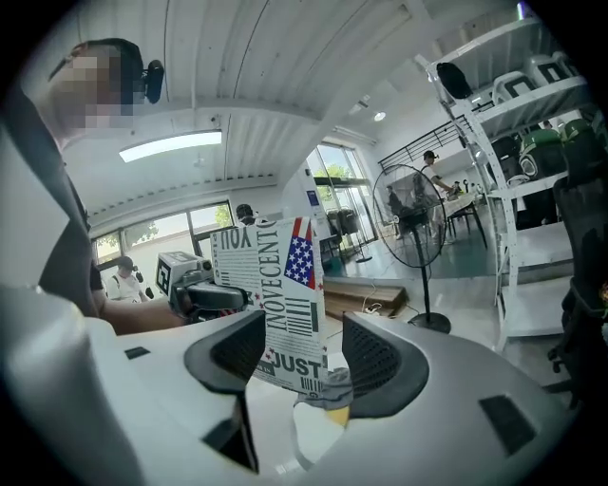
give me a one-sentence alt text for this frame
Fisheye view from a gripper in a bright workshop, with a printed item in front of the jaws, a standing fan, metal shelves and a few people around.
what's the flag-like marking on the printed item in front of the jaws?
It has white stars on blue next to red and white stripes, like a US flag.
Give the depth of the point at (365, 225) relative to the camera.
Around 5.21 metres.
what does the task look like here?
Someone seems to be using a hand-held gripper to grasp or handle a printed, boxy item.
Are the camera and the spot at pixel (276, 294) less than 0.38 metres apart?
Yep.
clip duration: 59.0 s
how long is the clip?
59.0 s
